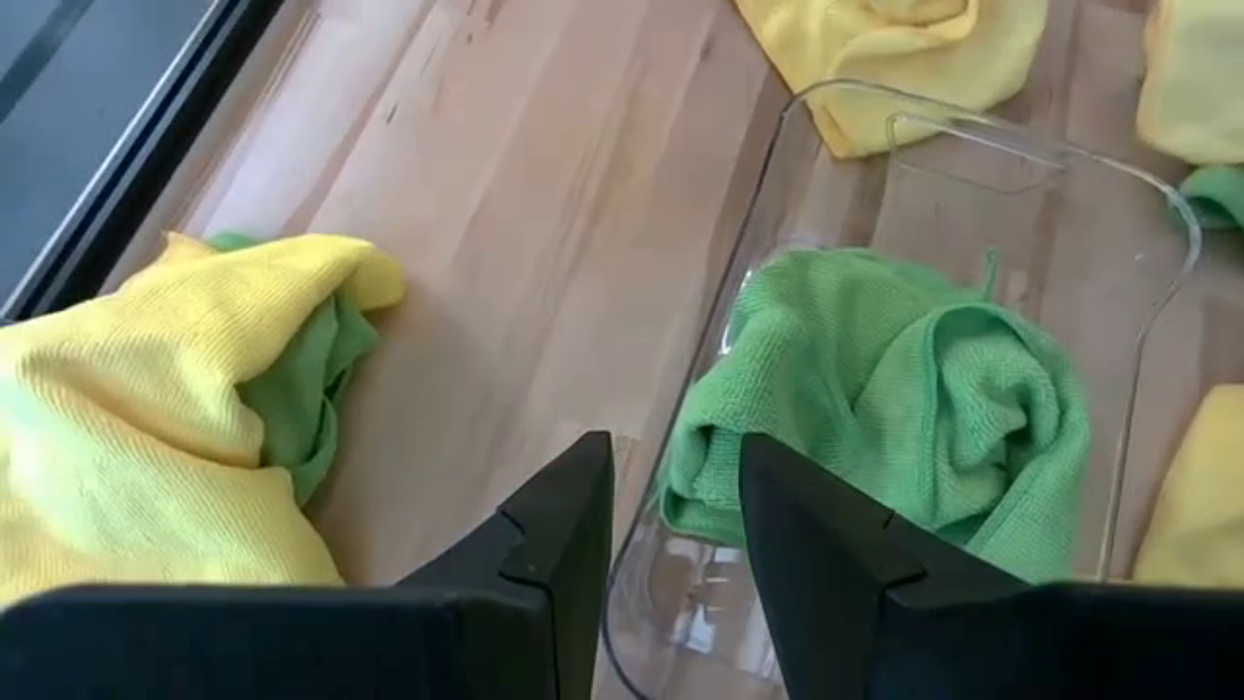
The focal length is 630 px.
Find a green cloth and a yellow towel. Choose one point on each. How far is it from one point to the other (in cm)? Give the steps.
Green cloth: pixel (883, 370), depth ≈ 26.0 cm
Yellow towel: pixel (144, 498), depth ≈ 24.0 cm
Gap in the image plane ≈ 29.6 cm
Depth gap = 26.0 − 24.0 = 2.0 cm
Distance = √(gap in the image plane² + depth gap²) = √(29.6² + 2.0²) = 29.7 cm
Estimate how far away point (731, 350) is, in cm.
23.9
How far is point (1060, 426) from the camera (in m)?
0.240
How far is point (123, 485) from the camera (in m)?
0.236
